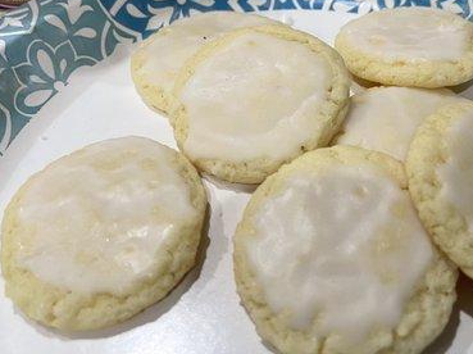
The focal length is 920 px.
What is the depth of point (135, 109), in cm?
32.1
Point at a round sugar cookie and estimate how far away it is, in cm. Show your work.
Position in the image: (103, 232)
Edges: (10, 296), (192, 168)
Size in the image = √((192 − 10)² + (296 − 168)²) = 223 px
Actual size ≈ 6.4 cm
Depth = focal length × actual size / size in the image = 920 × 6.4 / 223 = 26.4 cm
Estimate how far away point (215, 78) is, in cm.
29.4
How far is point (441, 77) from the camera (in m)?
0.297
